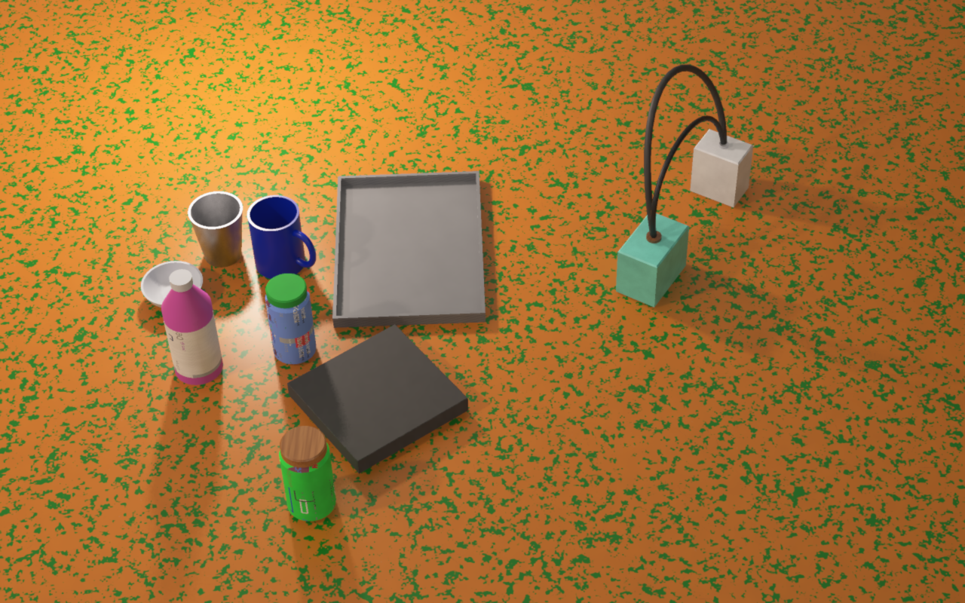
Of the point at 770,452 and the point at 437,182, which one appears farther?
the point at 437,182

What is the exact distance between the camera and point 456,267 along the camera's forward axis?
2597 millimetres

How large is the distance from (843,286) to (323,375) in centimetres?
76.6

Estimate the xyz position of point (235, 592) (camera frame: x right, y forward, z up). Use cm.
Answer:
(-31.0, 221.2, -36.4)

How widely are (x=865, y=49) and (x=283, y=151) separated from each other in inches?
38.67

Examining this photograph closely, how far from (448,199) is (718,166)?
0.413m

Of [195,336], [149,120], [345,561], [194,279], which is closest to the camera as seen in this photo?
[345,561]

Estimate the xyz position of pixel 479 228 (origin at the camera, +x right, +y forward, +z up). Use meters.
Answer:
(-0.005, 2.630, 0.108)

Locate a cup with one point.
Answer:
(218, 227)

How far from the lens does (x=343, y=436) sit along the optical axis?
234.9 centimetres

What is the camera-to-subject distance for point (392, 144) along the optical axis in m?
2.796

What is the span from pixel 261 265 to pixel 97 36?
0.670m

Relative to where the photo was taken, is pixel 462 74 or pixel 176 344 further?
pixel 462 74

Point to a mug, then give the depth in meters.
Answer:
(278, 237), 2.531 meters

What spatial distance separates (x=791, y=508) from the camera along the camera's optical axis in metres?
2.284

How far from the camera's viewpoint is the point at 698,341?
2.490 metres

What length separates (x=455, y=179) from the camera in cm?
272.4

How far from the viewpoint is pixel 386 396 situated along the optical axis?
2395mm

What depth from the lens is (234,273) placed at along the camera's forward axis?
260.4cm
